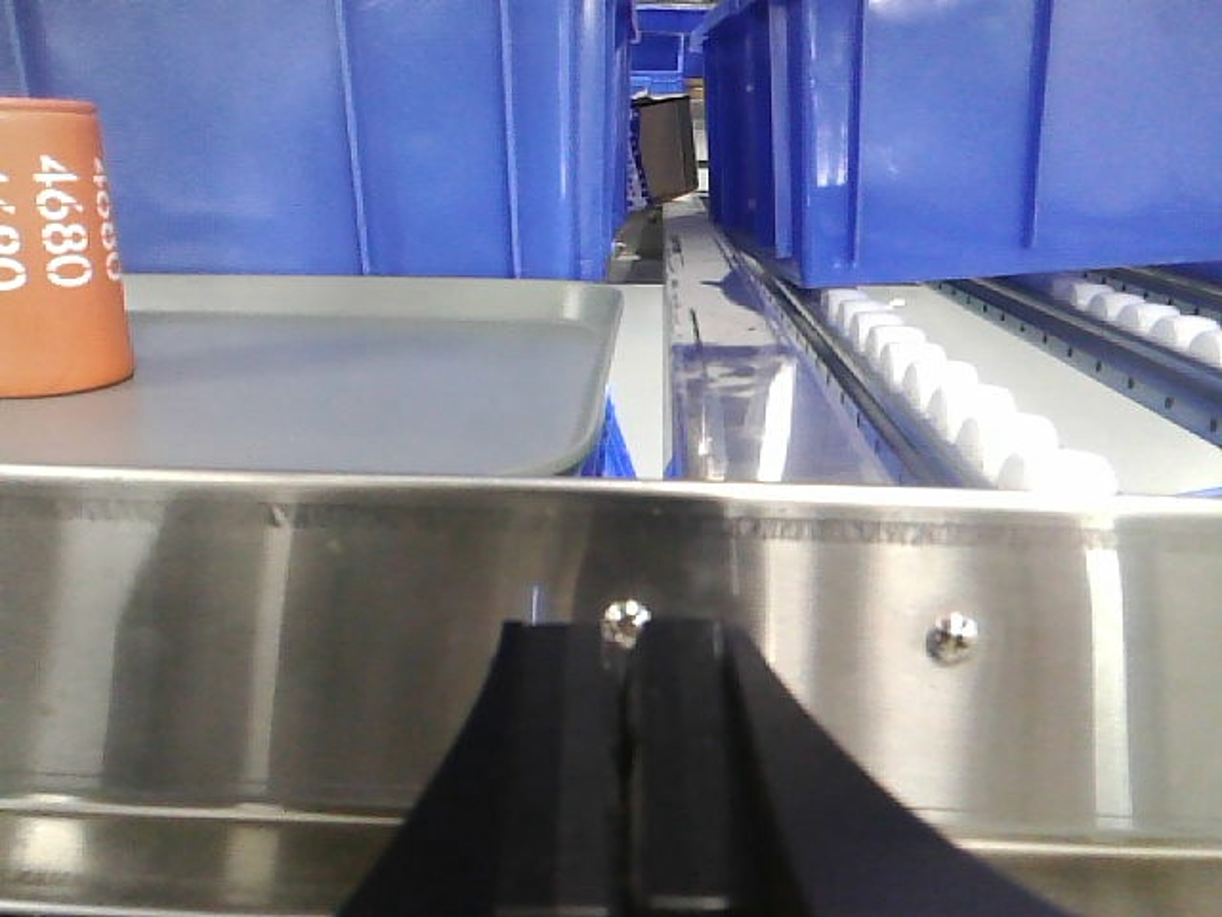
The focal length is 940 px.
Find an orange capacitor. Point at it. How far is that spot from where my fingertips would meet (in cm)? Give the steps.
Where the fingertips would meet: pixel (611, 661), depth: about 12.0 cm
Orange capacitor: pixel (58, 247), depth: about 26.8 cm
Forward = object depth - fingertip depth = 26.8 - 12.0 = 14.8 cm
Right of the fingertips: about -15.6 cm
Down from the fingertips: about -8.1 cm
Total distance = sqrt(forward^2 + right^2 + down^2) = sqrt(14.8^2 + (-15.6)^2 + (-8.1)^2) = 23.0 cm
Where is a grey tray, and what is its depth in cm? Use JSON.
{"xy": [382, 383], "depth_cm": 31.6}
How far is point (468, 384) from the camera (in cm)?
31.8
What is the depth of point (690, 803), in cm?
8.6
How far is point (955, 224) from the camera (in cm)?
53.4
